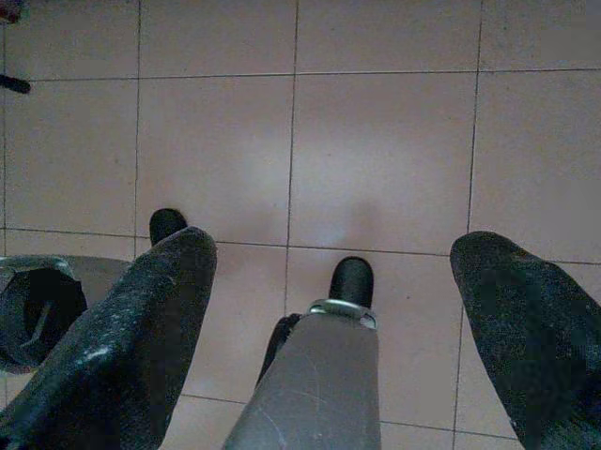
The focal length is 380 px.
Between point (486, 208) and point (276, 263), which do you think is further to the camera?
point (276, 263)

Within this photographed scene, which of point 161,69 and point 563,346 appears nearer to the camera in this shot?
point 563,346

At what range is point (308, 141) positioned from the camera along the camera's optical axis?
2.098 feet

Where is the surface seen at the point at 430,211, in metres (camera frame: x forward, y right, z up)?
(0.620, 0.213, 0.012)

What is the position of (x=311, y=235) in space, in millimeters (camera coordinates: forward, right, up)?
(660, 18, -30)

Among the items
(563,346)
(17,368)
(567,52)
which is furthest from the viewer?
(567,52)

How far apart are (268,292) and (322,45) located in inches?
17.17

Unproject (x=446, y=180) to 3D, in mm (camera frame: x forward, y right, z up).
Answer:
(612, 237, 62)

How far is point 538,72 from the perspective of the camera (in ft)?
1.89

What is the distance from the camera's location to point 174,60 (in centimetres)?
66.7

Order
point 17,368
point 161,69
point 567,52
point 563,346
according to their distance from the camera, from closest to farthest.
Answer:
point 563,346
point 17,368
point 567,52
point 161,69

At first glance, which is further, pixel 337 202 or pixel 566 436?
pixel 337 202

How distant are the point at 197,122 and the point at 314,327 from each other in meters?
0.53

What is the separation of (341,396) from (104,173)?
0.70 m

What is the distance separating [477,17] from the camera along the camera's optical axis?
58.6cm

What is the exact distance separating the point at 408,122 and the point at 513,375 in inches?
23.40

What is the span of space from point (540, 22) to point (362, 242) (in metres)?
0.44

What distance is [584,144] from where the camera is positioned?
0.57 m

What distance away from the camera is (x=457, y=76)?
1.977ft

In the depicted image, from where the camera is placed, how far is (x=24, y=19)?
0.73 metres

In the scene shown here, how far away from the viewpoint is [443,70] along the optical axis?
0.60 metres

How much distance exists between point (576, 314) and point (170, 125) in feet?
2.35

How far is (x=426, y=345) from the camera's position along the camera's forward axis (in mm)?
633
